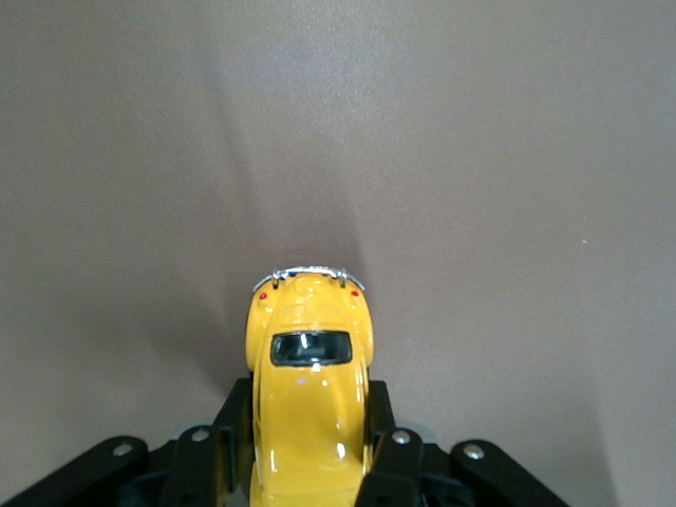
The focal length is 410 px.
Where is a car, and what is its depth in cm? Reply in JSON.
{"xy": [308, 322], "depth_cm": 13.8}
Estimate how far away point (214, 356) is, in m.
0.159
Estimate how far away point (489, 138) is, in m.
0.167
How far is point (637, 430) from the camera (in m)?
0.191
